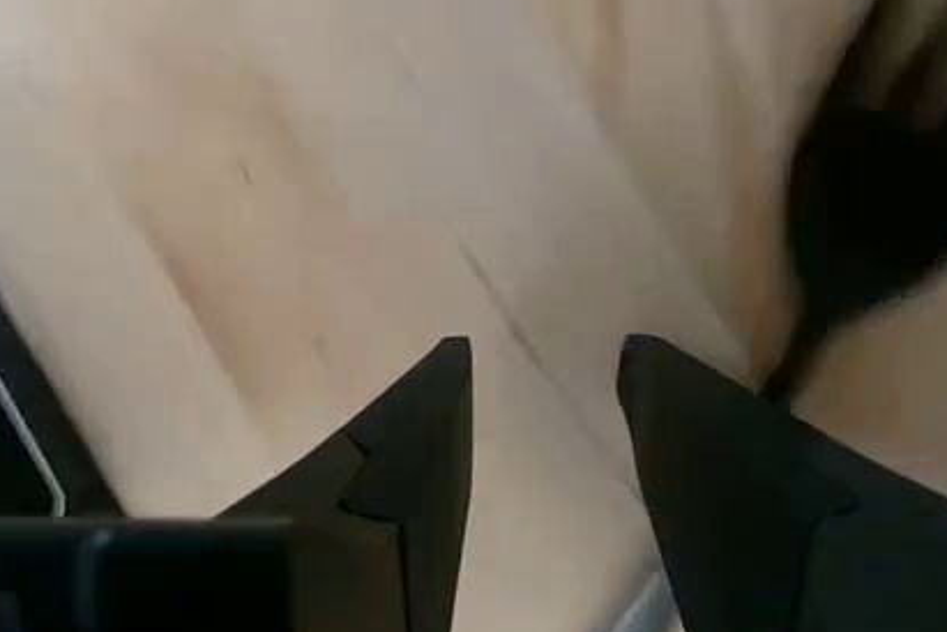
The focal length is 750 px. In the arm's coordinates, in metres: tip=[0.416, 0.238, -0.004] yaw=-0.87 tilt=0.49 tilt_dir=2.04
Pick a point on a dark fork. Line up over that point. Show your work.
Dark fork: pixel (902, 176)
Spot straight below the gripper: (570, 349)
Offset right in the picture ≈ 0.041 m
Offset up in the picture ≈ 0.030 m
Picture right, in the arm's axes = (cos(yaw), sin(yaw)) = (cos(-0.87), sin(-0.87)) = (0.645, -0.764)
Picture up, in the arm's axes = (-sin(yaw), cos(yaw)) = (0.764, 0.645)
Move = offset right · picture right + offset up · picture up = 0.041 · (0.645, -0.764) + 0.030 · (0.764, 0.645) = (0.049, -0.012) m
Goal = tip + move = (0.416, 0.238) + (0.049, -0.012) = (0.465, 0.226) m
Length of the move = √(0.049² + (-0.012)²) = 0.050 m
Lined up before moving (within 0.02 m)? 0.050 ≥ 0.02, so no
